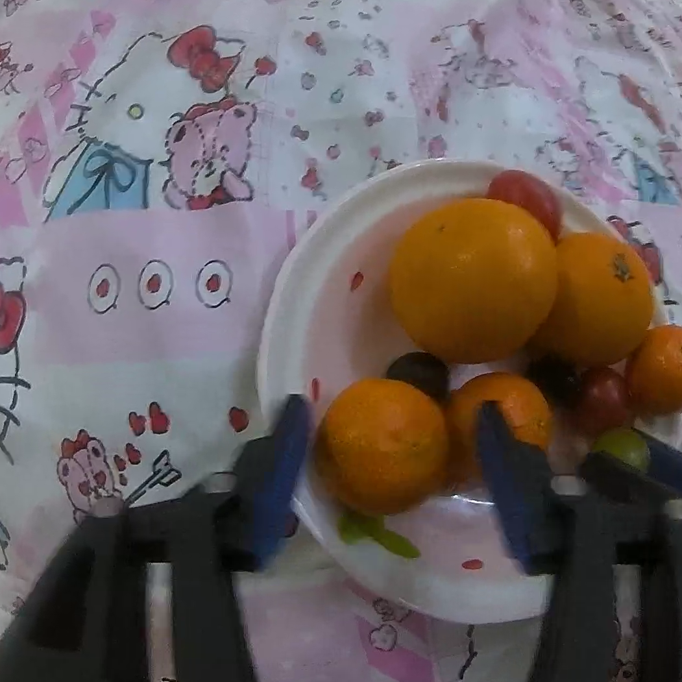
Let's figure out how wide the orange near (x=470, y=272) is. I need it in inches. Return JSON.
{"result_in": 2.3}

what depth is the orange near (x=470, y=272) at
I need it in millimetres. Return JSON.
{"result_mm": 126}

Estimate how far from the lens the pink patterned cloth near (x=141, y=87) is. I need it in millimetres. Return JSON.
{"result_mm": 150}

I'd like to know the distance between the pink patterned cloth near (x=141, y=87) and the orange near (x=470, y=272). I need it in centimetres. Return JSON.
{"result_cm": 18.1}

